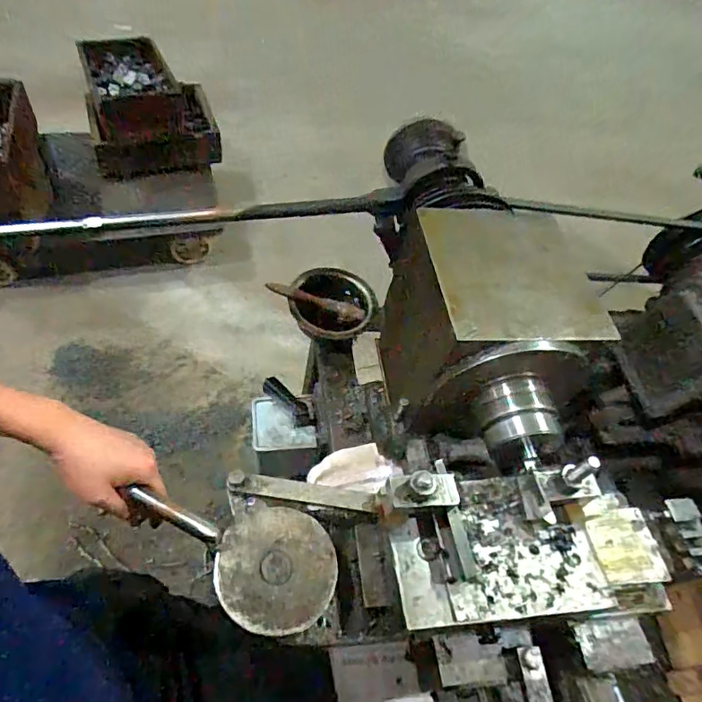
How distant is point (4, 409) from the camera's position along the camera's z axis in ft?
1.315

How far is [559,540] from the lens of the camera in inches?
17.30

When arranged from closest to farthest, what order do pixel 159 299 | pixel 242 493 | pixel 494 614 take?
pixel 494 614 → pixel 242 493 → pixel 159 299

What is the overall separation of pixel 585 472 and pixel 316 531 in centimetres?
22.6

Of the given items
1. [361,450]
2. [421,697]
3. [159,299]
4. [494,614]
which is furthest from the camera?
[159,299]

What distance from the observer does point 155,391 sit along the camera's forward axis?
149.5cm

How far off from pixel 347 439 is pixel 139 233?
3.997 ft

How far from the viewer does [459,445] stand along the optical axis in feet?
1.926

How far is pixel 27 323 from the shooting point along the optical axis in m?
1.512

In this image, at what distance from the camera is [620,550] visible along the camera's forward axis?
48.8 cm

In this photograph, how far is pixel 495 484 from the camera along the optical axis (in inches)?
18.01

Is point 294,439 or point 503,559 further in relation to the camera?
point 294,439

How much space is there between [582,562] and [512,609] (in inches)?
3.10

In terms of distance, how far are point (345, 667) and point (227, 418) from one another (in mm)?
1024

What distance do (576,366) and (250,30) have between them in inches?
21.93

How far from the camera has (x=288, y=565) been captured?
418 mm

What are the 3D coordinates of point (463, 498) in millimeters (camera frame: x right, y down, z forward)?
(98, 131, 448)

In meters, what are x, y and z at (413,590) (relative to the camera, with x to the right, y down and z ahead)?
(0.049, 0.188, 0.397)

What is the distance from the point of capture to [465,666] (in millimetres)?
424

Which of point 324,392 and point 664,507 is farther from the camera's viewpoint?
point 324,392

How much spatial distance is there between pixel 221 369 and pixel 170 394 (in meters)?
0.169

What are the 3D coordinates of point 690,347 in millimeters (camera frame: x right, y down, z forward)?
(405, -4, 624)
